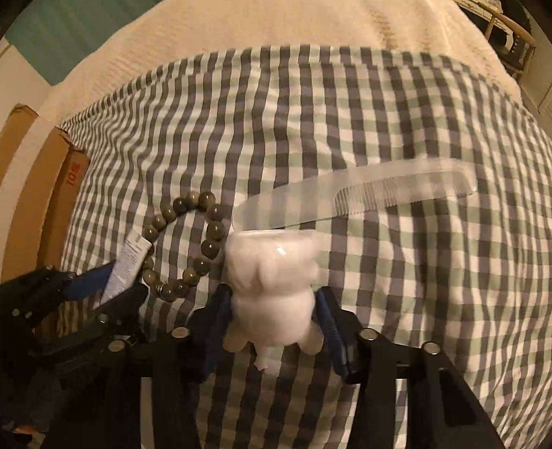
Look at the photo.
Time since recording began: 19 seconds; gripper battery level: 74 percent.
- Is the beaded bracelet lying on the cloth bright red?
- No, the beads of the bracelet are a dark brownish colour.
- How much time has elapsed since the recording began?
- 19 seconds
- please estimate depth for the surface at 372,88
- 14.4 cm.
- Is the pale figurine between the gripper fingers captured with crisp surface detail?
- No, the figurine appears overly bright and soft, with little surface detail visible.
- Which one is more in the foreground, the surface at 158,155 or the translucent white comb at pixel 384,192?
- The translucent white comb at pixel 384,192.
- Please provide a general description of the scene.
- A black gripper is positioned around a pale, animal-shaped figurine on a dark and white checked cloth. A translucent comb and a beaded bracelet lie nearby, and part of a cardboard box is visible at the left edge.
